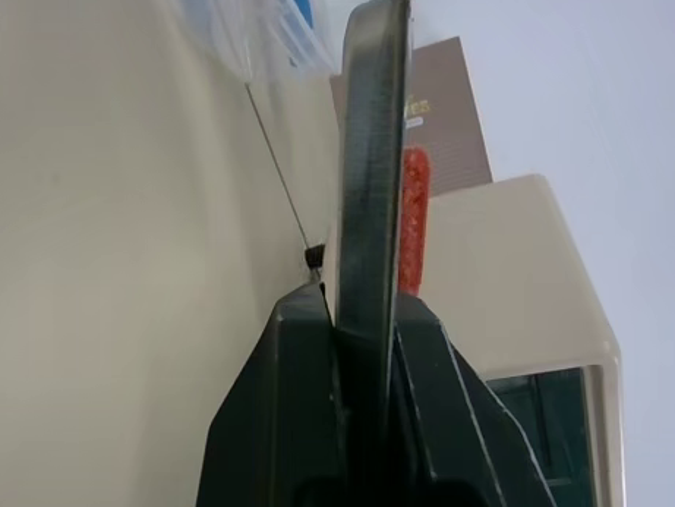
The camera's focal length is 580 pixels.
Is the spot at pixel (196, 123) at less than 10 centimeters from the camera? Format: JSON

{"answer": false}

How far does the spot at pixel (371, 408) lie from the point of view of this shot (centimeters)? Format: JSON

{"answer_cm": 6.3}

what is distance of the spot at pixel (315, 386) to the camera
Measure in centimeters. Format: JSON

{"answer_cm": 6.2}

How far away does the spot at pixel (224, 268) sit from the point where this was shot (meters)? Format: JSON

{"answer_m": 0.276}

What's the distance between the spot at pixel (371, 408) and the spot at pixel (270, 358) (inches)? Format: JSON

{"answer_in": 0.5}

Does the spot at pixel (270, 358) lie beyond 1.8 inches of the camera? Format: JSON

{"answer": true}

